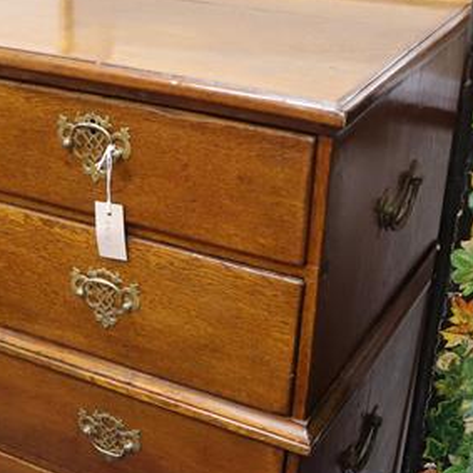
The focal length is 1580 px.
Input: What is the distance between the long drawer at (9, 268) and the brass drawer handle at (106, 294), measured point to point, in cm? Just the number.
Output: 15
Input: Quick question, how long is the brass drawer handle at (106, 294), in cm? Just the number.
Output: 10
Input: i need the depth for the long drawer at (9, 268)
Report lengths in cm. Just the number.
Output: 209
